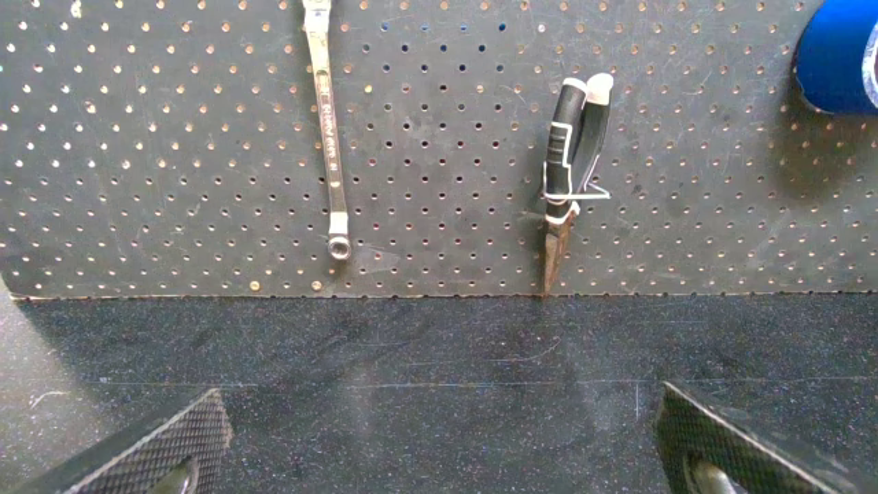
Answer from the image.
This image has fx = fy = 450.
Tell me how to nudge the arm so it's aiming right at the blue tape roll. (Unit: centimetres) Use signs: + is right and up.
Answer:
[23.8, 6.8]
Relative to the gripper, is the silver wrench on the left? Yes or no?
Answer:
yes
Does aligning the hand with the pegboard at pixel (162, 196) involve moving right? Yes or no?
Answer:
no
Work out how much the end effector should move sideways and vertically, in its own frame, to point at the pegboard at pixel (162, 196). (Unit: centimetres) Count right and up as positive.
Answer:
[-22.1, -4.2]
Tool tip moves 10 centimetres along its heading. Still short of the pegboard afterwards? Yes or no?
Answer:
yes
